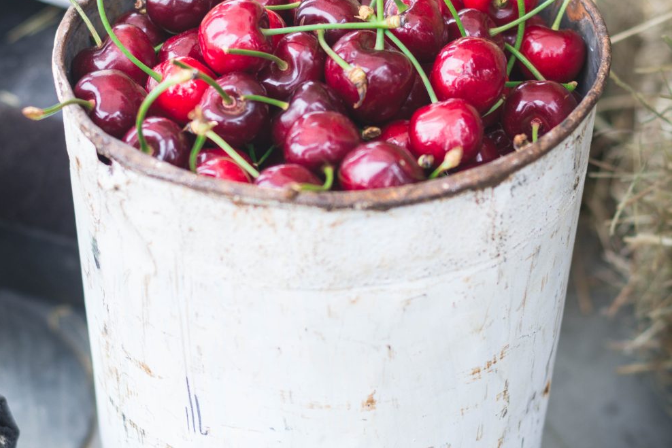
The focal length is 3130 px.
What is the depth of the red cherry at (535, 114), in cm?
103.8
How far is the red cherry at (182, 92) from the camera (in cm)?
103.5
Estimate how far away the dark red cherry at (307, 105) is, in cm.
102.4
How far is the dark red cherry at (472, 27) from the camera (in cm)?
105.9
